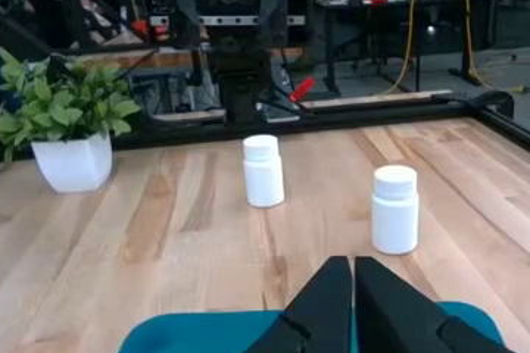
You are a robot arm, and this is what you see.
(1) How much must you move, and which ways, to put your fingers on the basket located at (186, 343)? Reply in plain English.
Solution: It's 7.8cm to the left, 10.4cm down and 11.4cm forward.
